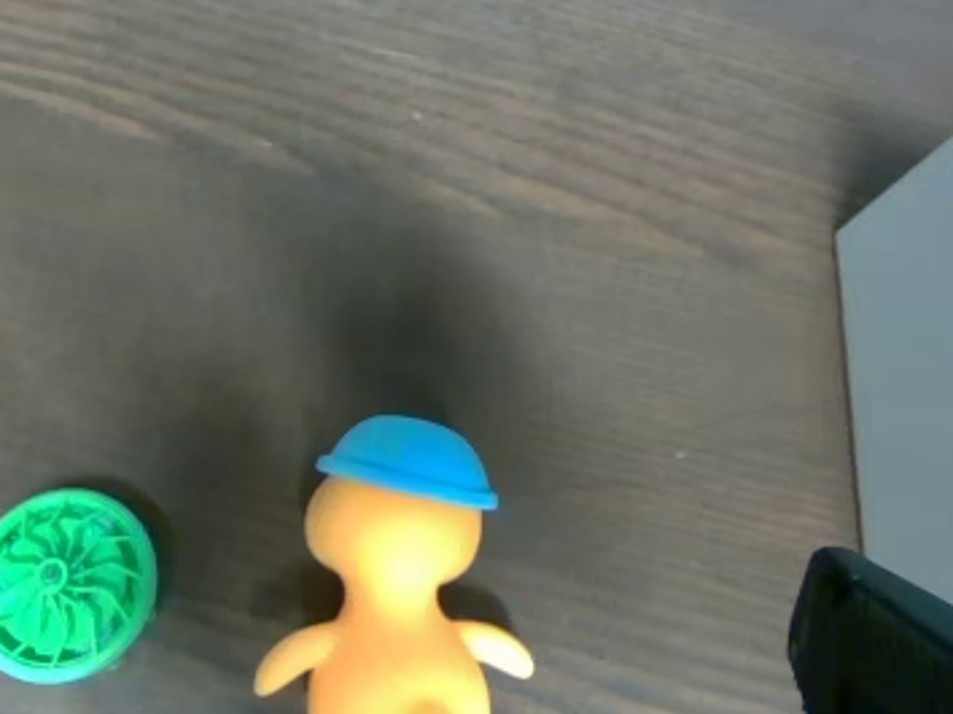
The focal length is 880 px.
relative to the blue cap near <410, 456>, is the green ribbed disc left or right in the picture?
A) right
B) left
B
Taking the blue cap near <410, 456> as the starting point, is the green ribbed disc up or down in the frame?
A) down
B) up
A
